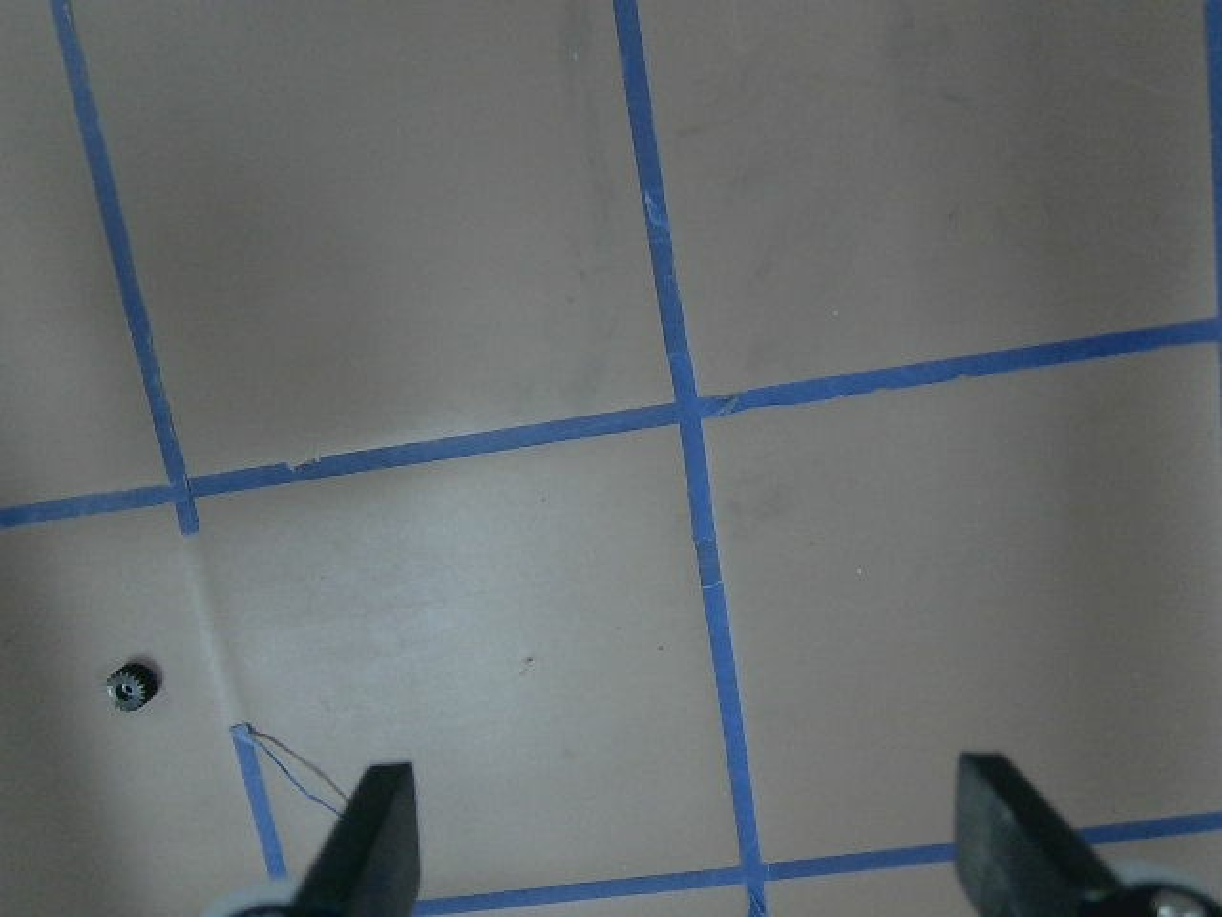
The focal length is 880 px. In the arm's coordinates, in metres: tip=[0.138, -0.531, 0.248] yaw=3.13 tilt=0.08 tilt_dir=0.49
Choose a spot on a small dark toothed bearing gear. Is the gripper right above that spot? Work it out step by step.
Small dark toothed bearing gear: pixel (134, 686)
Where the gripper would land: (680, 511)
Gap right in the image: about -0.273 m
Gap up in the image: about -0.087 m
Image right, in the arm's axes = (cos(yaw), sin(yaw)) = (cos(3.13), sin(3.13)) = (-1.000, 0.012)
Image up, in the arm's axes = (-sin(yaw), cos(yaw)) = (-0.012, -1.000)
Move = gap right * image right + gap up * image up = -0.273 * (-1.000, 0.012) + (-0.087) * (-0.012, -1.000) = (0.274, 0.084) m
New position = tip + move = (0.138, -0.531) + (0.274, 0.084) = (0.412, -0.447) m
Length of the move = sqrt(0.274^2 + 0.084^2) = 0.287 m
Lined up (within 0.02 m)? 0.287 >= 0.02, so no
